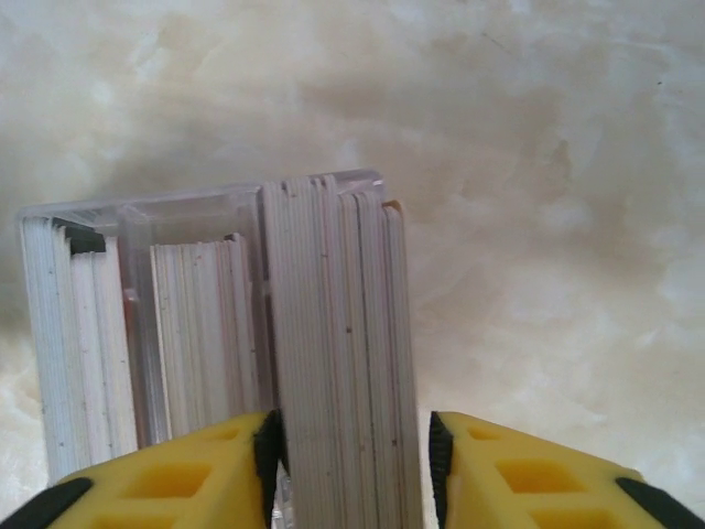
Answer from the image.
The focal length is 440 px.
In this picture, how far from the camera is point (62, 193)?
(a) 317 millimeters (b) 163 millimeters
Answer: b
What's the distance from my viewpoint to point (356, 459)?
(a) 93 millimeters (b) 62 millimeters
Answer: a
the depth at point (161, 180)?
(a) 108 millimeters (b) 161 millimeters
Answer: b
